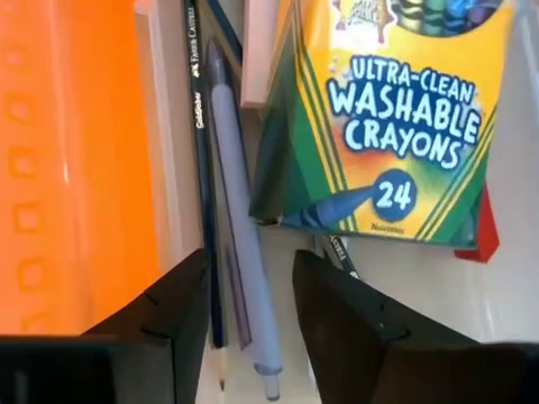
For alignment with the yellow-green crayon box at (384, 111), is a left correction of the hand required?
nope
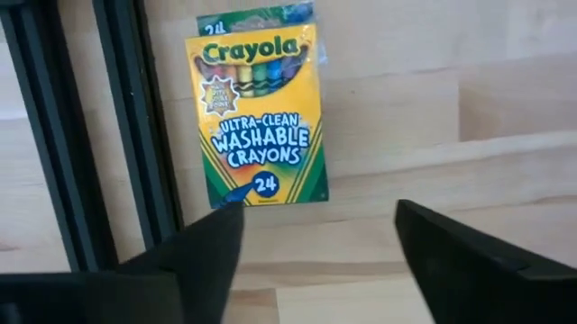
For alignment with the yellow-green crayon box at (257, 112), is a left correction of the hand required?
yep
